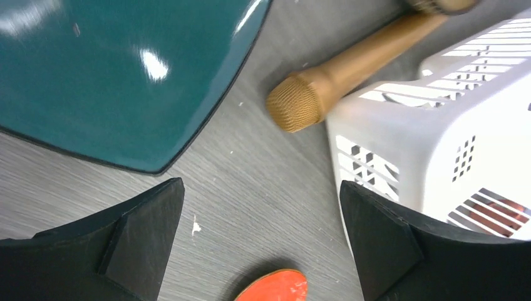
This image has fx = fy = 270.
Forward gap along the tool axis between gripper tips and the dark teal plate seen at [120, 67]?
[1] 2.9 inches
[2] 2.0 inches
1
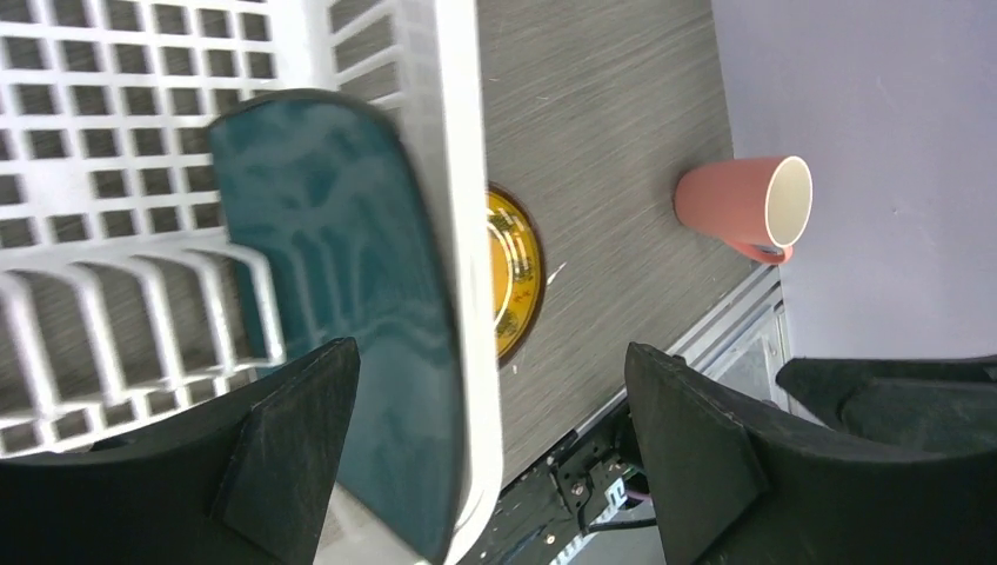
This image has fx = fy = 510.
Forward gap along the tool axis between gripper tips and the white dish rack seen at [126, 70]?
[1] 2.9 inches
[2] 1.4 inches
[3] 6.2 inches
3
